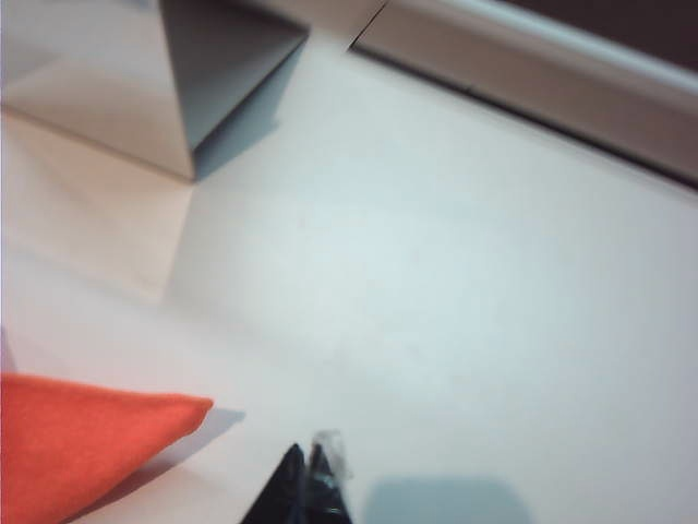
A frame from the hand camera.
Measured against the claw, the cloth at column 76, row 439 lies left.
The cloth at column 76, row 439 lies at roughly 9.7 inches from the camera.
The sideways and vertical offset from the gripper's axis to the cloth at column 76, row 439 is 5.1 inches to the left and 4.8 inches down.
